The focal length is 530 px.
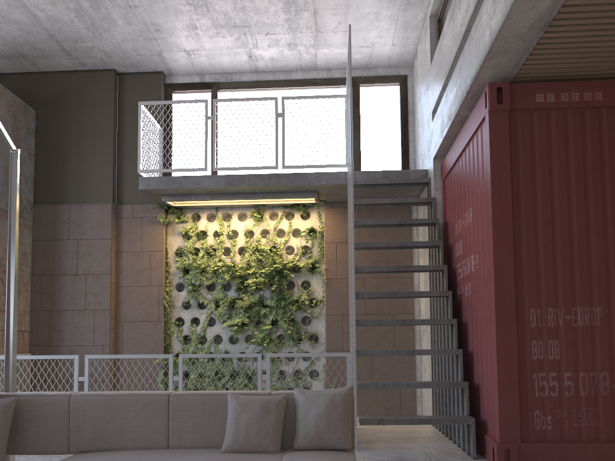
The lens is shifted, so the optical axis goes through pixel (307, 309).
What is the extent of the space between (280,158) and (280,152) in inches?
4.0

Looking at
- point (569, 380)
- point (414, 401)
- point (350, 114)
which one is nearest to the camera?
point (569, 380)

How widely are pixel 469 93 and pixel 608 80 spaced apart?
107cm

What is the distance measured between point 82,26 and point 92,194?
2138mm

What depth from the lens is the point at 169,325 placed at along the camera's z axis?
299 inches

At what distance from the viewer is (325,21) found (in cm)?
658

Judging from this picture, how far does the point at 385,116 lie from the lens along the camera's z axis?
766cm

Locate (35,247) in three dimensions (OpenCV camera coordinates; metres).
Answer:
(-3.88, -0.89, 7.52)

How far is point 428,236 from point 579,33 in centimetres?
298

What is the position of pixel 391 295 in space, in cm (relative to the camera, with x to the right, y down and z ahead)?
(86, -14, 534)

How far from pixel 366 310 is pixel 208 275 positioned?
2315 mm

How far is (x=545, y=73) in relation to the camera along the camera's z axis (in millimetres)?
4269

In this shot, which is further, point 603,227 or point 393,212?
point 393,212

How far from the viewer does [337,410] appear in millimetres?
3010

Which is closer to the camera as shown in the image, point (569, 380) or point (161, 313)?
point (569, 380)

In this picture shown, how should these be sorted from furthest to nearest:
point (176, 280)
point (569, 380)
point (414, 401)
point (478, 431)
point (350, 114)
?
point (176, 280) > point (414, 401) > point (350, 114) > point (478, 431) > point (569, 380)

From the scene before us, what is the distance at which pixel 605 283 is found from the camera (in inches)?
164

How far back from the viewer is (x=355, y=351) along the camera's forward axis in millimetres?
4976

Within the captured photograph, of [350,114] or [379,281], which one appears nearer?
[350,114]

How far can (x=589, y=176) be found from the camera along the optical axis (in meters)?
4.22

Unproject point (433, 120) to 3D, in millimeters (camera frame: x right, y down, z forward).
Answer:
(1463, -2194, 6095)

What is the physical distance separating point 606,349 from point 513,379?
0.76 meters

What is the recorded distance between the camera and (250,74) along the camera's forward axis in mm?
7780
